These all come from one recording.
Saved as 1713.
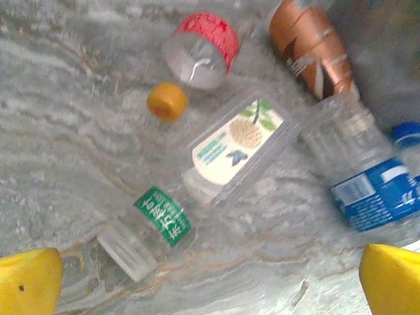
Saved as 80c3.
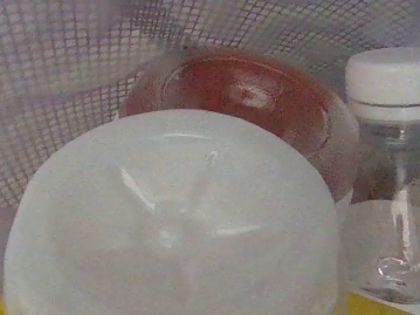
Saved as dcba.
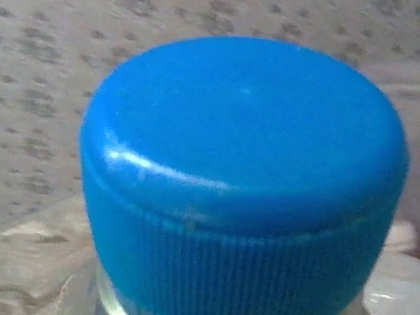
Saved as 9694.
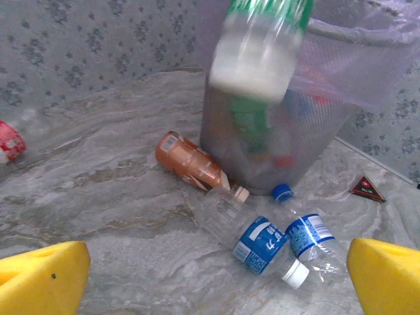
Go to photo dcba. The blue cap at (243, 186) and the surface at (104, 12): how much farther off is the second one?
41 centimetres.
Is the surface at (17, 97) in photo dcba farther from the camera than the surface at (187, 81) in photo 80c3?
Yes.
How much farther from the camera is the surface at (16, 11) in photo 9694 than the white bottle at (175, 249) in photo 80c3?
33 centimetres.
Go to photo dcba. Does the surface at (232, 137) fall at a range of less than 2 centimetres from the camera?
No.
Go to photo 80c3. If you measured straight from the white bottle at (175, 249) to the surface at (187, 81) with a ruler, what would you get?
7 centimetres.
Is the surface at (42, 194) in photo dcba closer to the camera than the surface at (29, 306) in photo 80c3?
No.
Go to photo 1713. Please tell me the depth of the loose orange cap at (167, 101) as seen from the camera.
22 centimetres.
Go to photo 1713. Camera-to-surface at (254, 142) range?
21 centimetres.
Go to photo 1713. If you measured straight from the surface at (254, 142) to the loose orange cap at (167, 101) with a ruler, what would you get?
7 centimetres.
